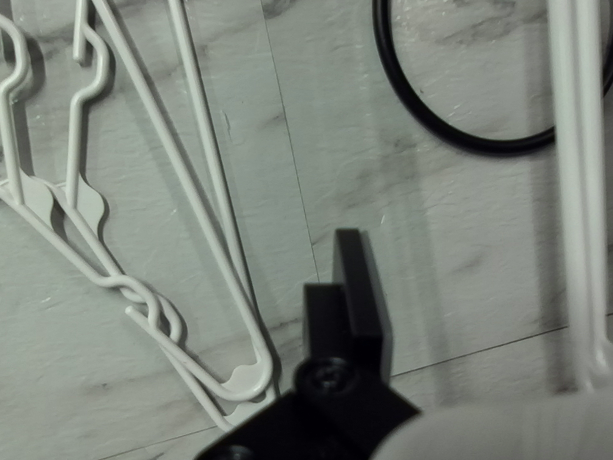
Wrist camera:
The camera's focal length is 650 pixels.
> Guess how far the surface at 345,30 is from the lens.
I'd estimate 36.0 centimetres.
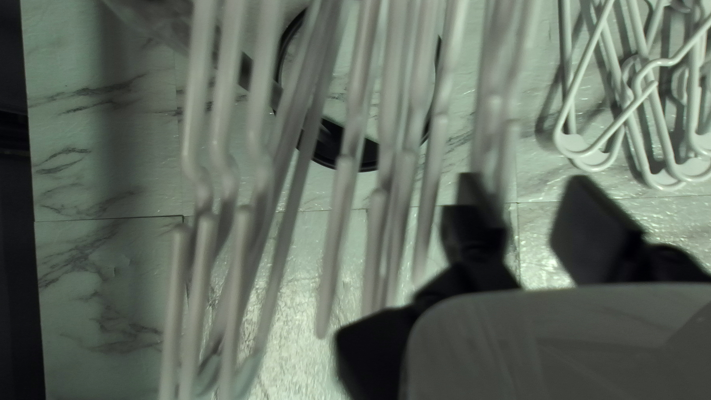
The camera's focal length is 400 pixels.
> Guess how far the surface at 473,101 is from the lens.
I'd estimate 35.3 centimetres.
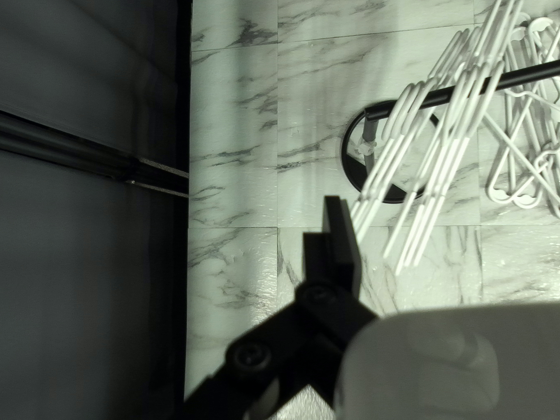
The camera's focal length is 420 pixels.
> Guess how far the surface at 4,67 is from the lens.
I'd estimate 52.7 centimetres.
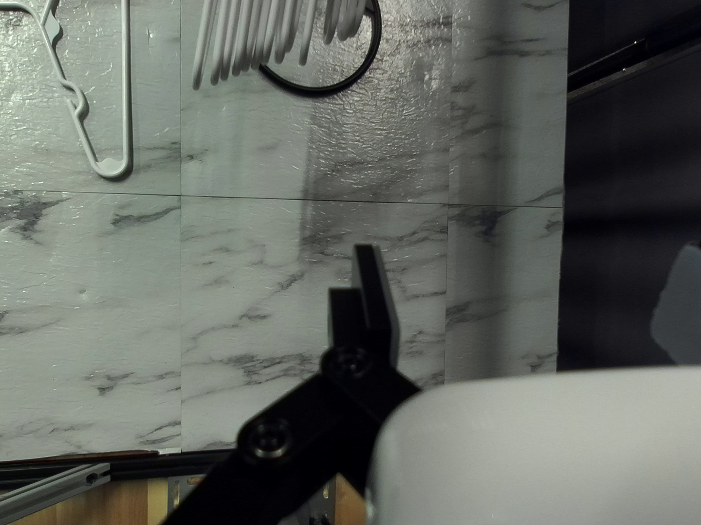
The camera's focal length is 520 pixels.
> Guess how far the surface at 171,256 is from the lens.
I'd estimate 53.7 centimetres.
